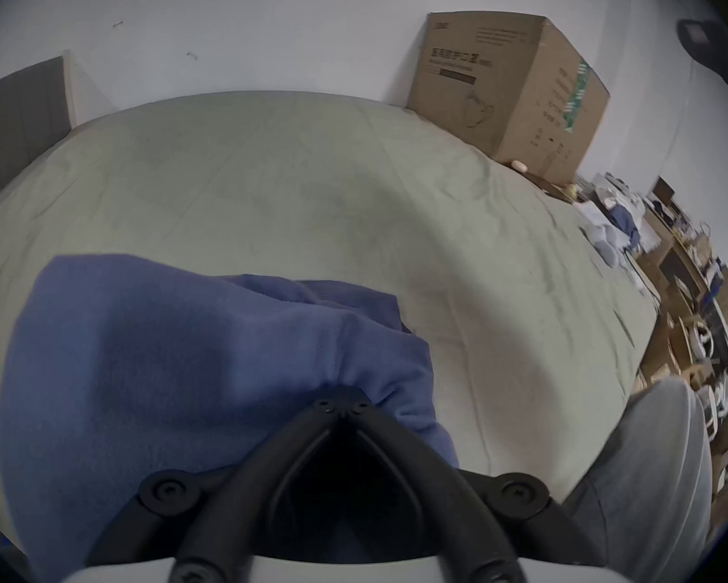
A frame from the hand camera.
**Is the spot at pixel (547,267) in excess of 22 inches from the lens?**
no

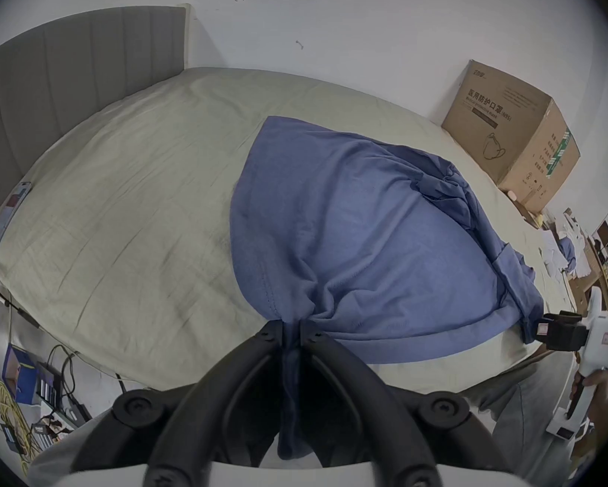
**Is the spot at pixel (280,249) in excess of 3.1 inches from the lens?**
yes

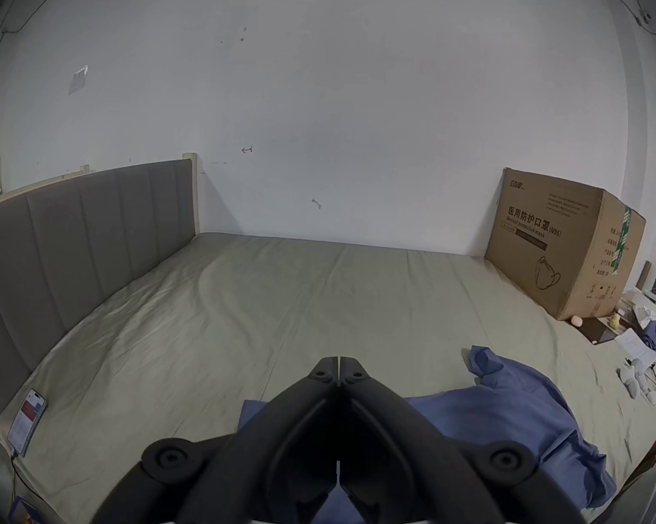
**Is the spot at pixel (475,86) in excess of 14 inches from the lens?**
yes

